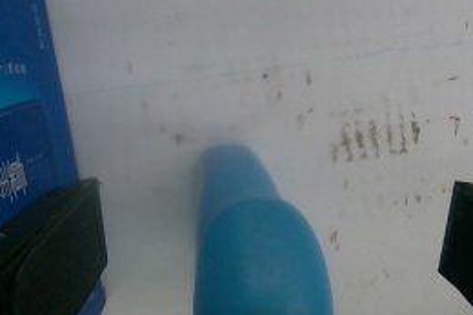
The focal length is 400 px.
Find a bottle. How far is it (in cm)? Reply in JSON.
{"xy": [262, 292], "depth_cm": 13.4}
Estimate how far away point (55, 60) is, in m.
0.262
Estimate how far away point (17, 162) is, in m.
0.187
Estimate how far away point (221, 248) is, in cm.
14.5
